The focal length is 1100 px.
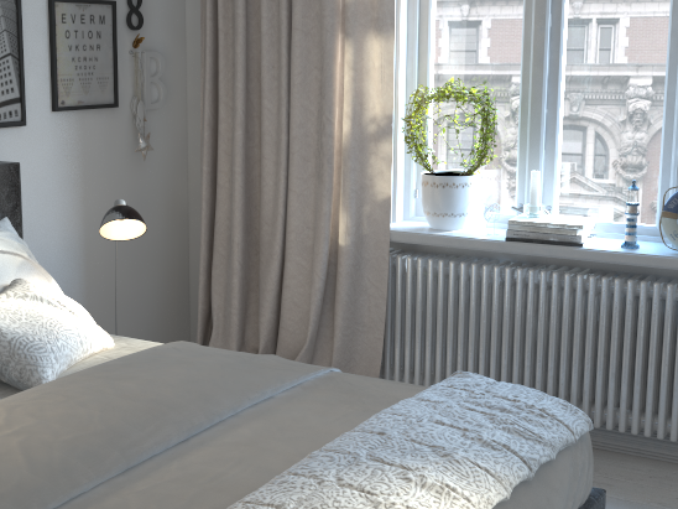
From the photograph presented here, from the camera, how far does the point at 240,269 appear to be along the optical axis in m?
4.35

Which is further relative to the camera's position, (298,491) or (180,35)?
(180,35)

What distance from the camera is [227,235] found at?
4414mm

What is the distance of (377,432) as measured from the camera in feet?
7.78

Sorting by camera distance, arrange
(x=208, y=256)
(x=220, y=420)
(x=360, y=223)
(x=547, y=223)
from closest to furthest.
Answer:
(x=220, y=420), (x=547, y=223), (x=360, y=223), (x=208, y=256)

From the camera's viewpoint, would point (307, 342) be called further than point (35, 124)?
Yes

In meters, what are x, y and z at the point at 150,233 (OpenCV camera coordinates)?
(-0.80, -0.09, 4.62)

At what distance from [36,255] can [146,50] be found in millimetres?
1018

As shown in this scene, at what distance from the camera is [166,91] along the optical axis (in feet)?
15.1

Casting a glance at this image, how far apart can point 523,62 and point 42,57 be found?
5.82 ft

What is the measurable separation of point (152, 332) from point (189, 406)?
7.14 feet

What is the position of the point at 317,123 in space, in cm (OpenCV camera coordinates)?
(-8, -50, 420)

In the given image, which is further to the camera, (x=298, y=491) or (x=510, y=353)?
(x=510, y=353)

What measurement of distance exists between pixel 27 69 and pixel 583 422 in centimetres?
236

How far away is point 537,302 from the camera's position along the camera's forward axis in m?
4.06

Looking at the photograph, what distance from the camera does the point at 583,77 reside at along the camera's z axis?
405 cm

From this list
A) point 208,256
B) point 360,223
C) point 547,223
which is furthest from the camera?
point 208,256

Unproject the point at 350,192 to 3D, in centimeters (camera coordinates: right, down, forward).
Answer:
(4, -23, 413)

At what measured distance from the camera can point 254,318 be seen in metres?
4.47

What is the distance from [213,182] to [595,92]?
59.9 inches

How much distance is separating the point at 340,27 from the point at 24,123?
122 cm

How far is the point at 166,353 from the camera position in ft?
10.00

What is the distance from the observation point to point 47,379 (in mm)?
2851
